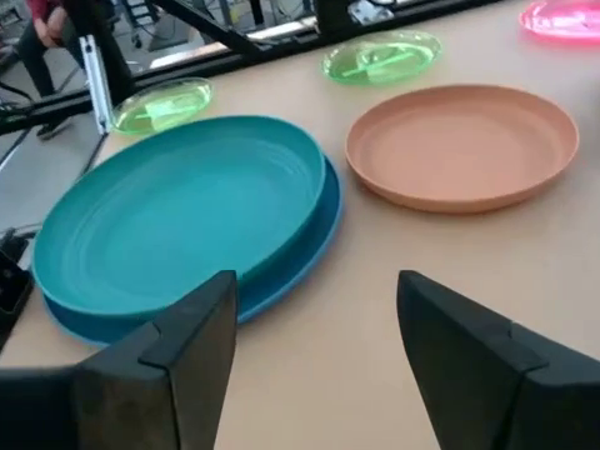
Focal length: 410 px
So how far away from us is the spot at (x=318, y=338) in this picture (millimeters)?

About 258 mm

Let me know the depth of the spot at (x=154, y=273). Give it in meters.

About 0.314 m

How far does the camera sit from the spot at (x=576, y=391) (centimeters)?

About 5.3 cm

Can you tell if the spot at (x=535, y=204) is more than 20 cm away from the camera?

Yes

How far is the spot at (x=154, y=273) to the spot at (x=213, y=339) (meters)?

About 0.257 m

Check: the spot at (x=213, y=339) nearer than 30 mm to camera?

No

